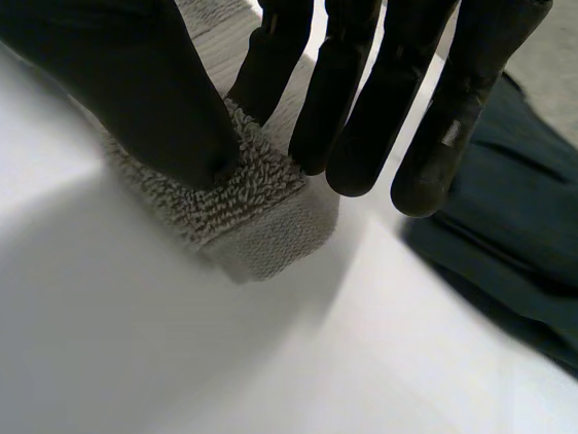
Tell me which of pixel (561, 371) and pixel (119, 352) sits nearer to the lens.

Pixel (119, 352)

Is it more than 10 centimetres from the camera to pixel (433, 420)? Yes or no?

Yes

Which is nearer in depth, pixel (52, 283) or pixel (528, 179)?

Pixel (52, 283)

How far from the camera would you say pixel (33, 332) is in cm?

11.0 centimetres

